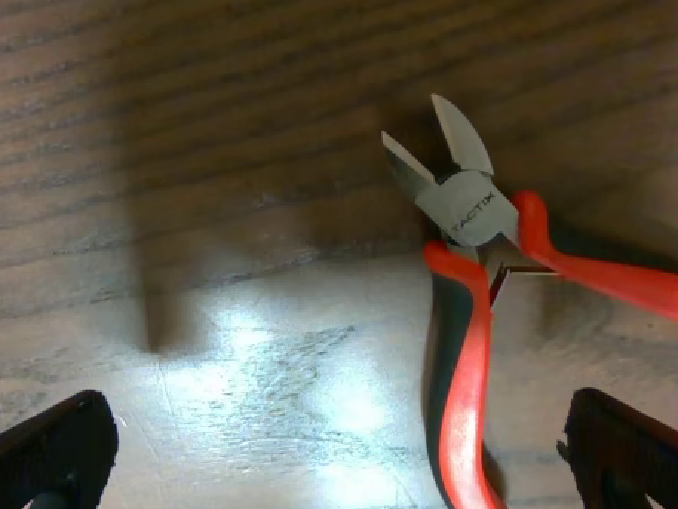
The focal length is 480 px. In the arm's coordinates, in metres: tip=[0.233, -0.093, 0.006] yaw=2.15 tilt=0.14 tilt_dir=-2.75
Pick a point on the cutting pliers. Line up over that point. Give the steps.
Cutting pliers: at (650, 279)
Going straight down, the gripper lands at: (328, 375)
Offset right in the image ≈ 0.064 m
Offset up in the image ≈ 0.029 m
Image right, in the arm's axes = (cos(yaw), sin(yaw)) = (cos(2.15), sin(2.15)) = (-0.547, 0.837)
Image up, in the arm's axes = (-sin(yaw), cos(yaw)) = (-0.837, -0.547)
Move = offset right · image right + offset up · image up = 0.064 · (-0.547, 0.837) + 0.029 · (-0.837, -0.547) = (-0.059, 0.038) m
New position = tip + move = (0.233, -0.093) + (-0.059, 0.038) = (0.174, -0.055) m
Length of the move = √((-0.059)² + 0.038²) = 0.070 m
Lined up already (within 0.02 m)? 0.070 ≥ 0.02, so no
